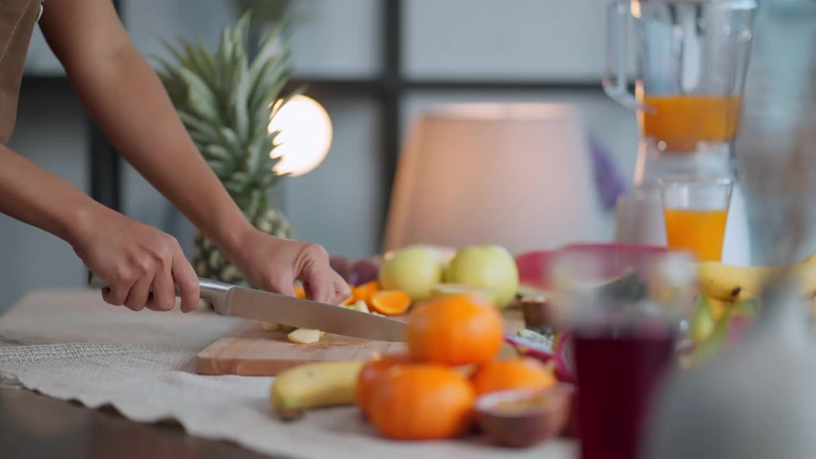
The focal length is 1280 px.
The true width of the orange at (422, 403) is 7 cm.
To fit around the banana at (314, 387), the fingers should spread 3 cm.
Measured in 3D, the distance from the orange at (422, 403) to the kitchen knife at (291, 312) is 35 cm.
Lengthwise, the kitchen knife at (291, 312) comes in at around 28 cm.
Of the kitchen knife at (291, 312) and the banana at (314, 387), the one in front from the camera's view is the banana.
Of the warm glowing lamp at (495, 178) and the orange at (422, 403), the one sitting further away is the warm glowing lamp.
